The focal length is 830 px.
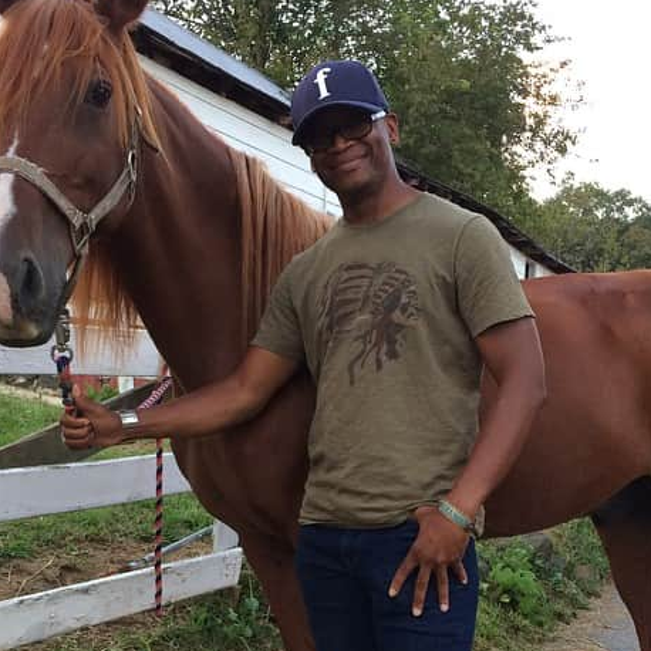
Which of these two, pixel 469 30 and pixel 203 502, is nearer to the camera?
pixel 203 502

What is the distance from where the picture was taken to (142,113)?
1.88m

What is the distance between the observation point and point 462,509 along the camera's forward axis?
1459 mm

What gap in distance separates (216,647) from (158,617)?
1.00ft

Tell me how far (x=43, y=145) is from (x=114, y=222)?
24 centimetres

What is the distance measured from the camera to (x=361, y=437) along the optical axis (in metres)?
1.60

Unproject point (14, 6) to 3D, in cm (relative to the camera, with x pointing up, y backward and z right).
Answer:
(71, -187, -69)

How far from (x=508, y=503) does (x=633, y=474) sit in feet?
1.52

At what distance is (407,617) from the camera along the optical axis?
1.53 meters

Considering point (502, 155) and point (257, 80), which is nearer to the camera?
point (257, 80)

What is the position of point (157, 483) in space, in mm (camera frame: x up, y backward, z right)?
(-719, -3753, -764)

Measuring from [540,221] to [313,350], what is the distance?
25.6 meters

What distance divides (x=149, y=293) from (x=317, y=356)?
57cm

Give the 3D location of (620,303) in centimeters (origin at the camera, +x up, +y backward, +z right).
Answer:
(7, -274, 96)

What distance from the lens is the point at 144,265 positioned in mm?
2081

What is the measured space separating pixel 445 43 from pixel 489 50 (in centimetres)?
128

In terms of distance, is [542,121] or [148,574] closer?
[148,574]

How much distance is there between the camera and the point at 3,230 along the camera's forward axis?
1518 mm

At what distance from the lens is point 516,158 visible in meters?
23.7

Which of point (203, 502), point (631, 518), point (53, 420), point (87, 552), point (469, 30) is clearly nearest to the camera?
point (203, 502)

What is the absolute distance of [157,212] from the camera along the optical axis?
2.06m

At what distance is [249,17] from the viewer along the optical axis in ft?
74.2

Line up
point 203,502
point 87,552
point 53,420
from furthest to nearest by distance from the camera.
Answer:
point 53,420 → point 87,552 → point 203,502
